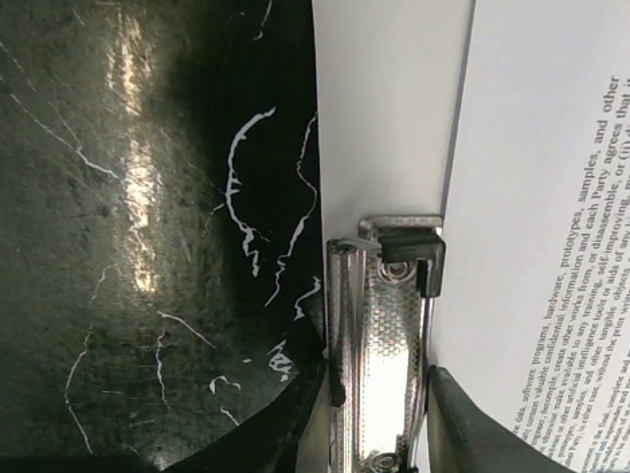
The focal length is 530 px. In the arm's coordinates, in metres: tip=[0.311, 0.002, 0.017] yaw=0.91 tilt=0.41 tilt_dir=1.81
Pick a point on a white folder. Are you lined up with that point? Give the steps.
White folder: at (388, 102)
Where the gripper would land: (382, 376)
Offset right in the picture ~ 0.002 m
Offset up in the picture ~ 0.074 m
Picture right, in the arm's axes = (cos(yaw), sin(yaw)) = (cos(0.91), sin(0.91)) = (0.614, 0.790)
Picture up, in the arm's axes = (-sin(yaw), cos(yaw)) = (-0.790, 0.614)
Move = offset right * picture right + offset up * picture up = 0.002 * (0.614, 0.790) + 0.074 * (-0.790, 0.614) = (-0.057, 0.047) m
Goal = tip + move = (0.311, 0.002) + (-0.057, 0.047) = (0.254, 0.049) m
Distance to move = sqrt((-0.057)**2 + 0.047**2) = 0.074 m
Lined up (within 0.02 m)? 0.074 >= 0.02, so no
